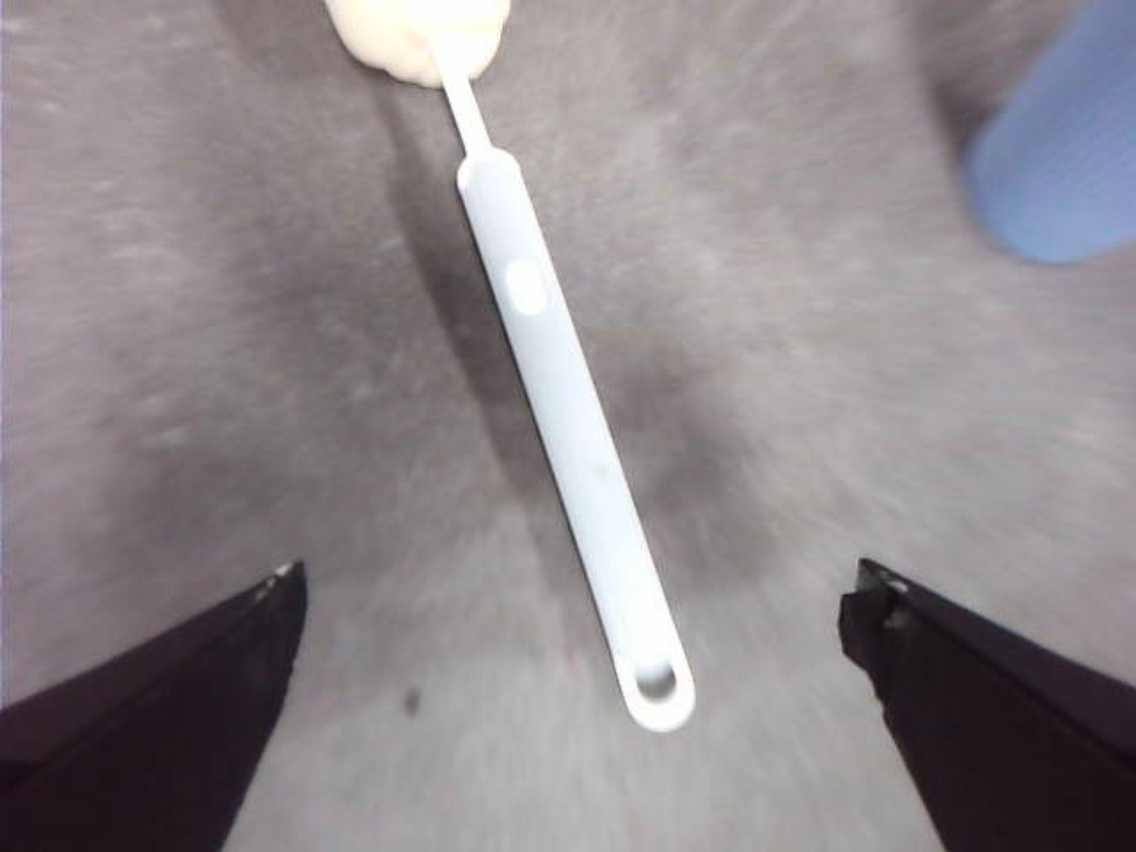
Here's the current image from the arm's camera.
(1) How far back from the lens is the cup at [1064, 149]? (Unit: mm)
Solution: 237 millimetres.
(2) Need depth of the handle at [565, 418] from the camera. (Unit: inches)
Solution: 8.8 inches.
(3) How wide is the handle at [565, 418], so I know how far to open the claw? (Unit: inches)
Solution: 0.7 inches.
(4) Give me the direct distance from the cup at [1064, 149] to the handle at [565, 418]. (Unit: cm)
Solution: 16.6 centimetres.
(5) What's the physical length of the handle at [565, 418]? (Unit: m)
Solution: 0.172 metres.
